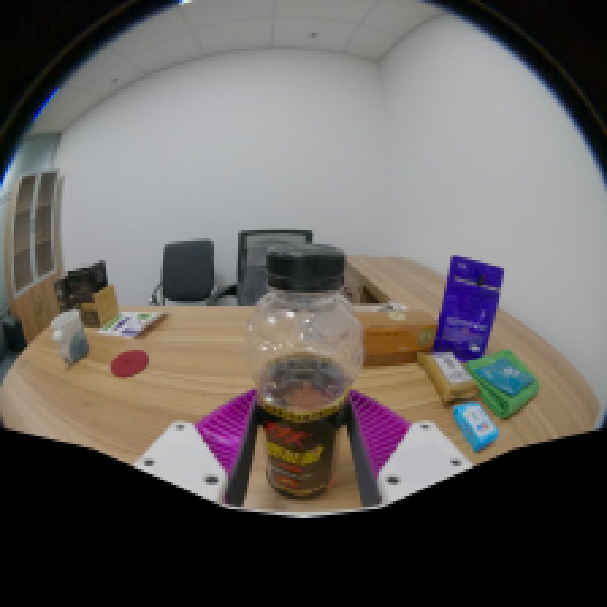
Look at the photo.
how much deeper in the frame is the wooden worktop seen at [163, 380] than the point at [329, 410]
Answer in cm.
19.9 centimeters.

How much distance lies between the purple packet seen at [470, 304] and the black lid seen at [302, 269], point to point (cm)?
41.7 centimeters.

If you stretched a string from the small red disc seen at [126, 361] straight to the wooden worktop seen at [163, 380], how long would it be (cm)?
11.8 centimeters.

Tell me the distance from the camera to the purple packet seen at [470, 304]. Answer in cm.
37.4 centimeters.

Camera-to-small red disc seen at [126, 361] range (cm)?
34.9 centimeters.

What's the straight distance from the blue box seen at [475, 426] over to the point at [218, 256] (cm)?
176.5 centimeters.

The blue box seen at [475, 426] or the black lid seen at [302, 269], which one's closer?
The black lid.

